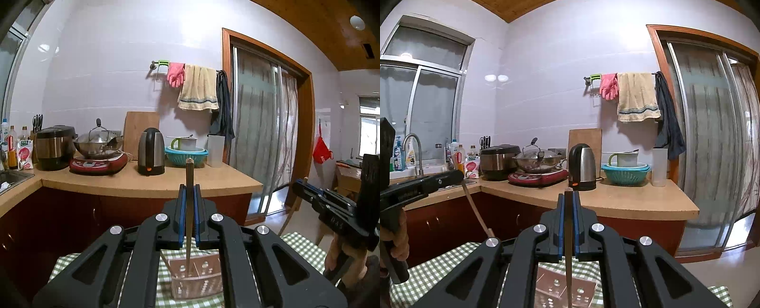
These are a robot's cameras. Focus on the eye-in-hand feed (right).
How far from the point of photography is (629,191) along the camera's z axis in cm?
71.2

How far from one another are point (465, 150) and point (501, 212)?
693mm

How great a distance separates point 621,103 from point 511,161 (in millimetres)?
860

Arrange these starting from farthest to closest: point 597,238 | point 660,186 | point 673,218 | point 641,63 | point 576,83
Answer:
point 576,83, point 641,63, point 660,186, point 673,218, point 597,238

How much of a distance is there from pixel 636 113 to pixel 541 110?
0.798 meters

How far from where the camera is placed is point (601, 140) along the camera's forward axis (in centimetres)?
107.8

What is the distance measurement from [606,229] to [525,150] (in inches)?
32.81

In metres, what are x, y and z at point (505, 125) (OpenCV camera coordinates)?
(-0.673, -0.309, 1.501)

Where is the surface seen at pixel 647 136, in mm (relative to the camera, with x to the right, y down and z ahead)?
(537, -126, 971)

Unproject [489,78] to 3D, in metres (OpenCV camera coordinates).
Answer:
(-0.934, -0.891, 1.471)

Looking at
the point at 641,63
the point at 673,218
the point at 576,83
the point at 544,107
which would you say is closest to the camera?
the point at 673,218

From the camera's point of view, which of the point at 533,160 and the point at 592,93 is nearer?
the point at 533,160

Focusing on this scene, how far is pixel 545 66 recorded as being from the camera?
50.65 inches

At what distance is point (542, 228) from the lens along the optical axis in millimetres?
73

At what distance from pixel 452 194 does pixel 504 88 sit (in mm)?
1302

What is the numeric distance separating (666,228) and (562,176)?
2.240 ft

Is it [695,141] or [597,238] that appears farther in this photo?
[695,141]

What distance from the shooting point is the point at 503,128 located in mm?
1509

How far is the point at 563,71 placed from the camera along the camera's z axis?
121.3cm

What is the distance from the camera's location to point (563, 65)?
121.3 centimetres

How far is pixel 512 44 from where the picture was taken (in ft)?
4.900

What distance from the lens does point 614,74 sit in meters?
0.950

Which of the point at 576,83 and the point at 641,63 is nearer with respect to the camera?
the point at 641,63
